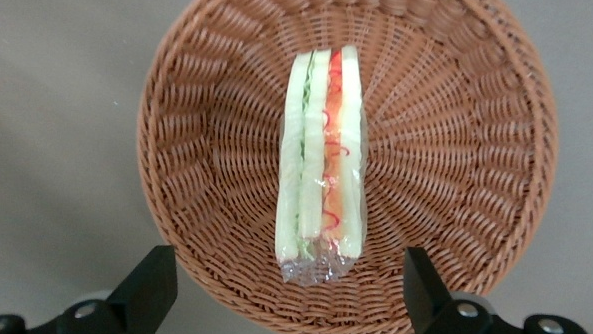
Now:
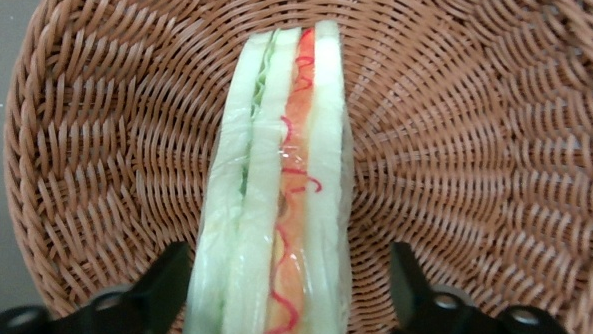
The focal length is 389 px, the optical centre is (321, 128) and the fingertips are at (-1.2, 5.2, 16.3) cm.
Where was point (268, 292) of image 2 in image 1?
[321, 210]
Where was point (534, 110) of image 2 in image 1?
[490, 104]
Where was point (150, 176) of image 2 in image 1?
[223, 152]
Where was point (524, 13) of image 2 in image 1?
[479, 41]
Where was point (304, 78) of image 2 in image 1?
[335, 85]
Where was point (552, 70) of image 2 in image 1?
[499, 78]
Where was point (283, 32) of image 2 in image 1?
[319, 53]
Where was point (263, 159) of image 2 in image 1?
[314, 136]
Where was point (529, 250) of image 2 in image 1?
[487, 200]
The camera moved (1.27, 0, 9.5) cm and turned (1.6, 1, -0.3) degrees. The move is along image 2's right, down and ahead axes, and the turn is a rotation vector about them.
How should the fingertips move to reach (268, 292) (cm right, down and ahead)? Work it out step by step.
Match in image 1: (321, 210)
Lens distortion: small
With the camera's turn undone = (321, 210) rotated by (-1.6, -1, 0.3) degrees = (314, 221)
Shift in y = 221 - 292 = -71 px
Pixels from centre = 221 - 128 = 93 px
Depth = (focal length · move down - pixels from centre · move ahead) / shift = (389 · 0 - 93 · 9.5) / (-71) = (0 - 883.5) / (-71) = -883.5 / (-71) = 12.4 cm
Right of the camera = (x - centre x) · depth / focal length = (268 - 321) · 12.4 / 389 = -1.7 cm
Down from the camera = (y - centre y) · depth / focal length = (292 - 128) · 12.4 / 389 = 5.2 cm
From the fingertips = (right, down, depth) - fingertips = (-1.7, 5.2, 12.4) - (-1.2, 5.2, 16.3) = (-0.5, 0.0, -3.9) cm
Would closing now pinch that exact spot? maybe
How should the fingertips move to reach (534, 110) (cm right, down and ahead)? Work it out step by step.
Match in image 1: (490, 104)
Lens distortion: small
With the camera's turn undone = (490, 104) rotated by (-1.6, -1, 0.3) degrees = (482, 116)
Shift in x = 482 - 534 = -52 px
Pixels from centre = 482 - 321 = 161 px
Depth = (focal length · move right - pixels from centre · move ahead) / shift = (389 · 1.27 - 161 · 9.5) / (-52) = (494.03 - 1529.5) / (-52) = -1035.47 / (-52) = 19.9 cm
Right of the camera = (x - centre x) · depth / focal length = (534 - 321) · 19.9 / 389 = 10.9 cm
Down from the camera = (y - centre y) · depth / focal length = (110 - 128) · 19.9 / 389 = -0.9 cm
From the fingertips = (right, down, depth) - fingertips = (10.9, -0.9, 19.9) - (-1.2, 5.2, 16.3) = (12.1, -6.1, 3.6) cm
Would closing now pinch that exact spot? no
